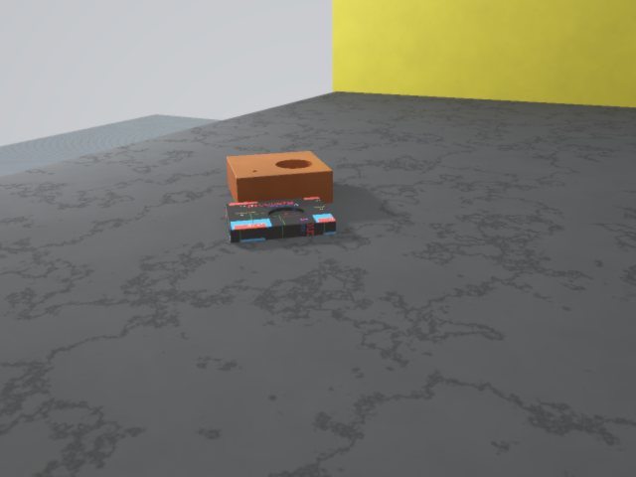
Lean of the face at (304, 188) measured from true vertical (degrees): 0
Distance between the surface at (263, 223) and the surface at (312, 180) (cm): 9.1
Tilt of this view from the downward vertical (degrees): 68
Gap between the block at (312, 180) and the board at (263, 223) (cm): 0.9
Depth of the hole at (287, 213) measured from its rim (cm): 0.3
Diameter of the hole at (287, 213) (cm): 3.3
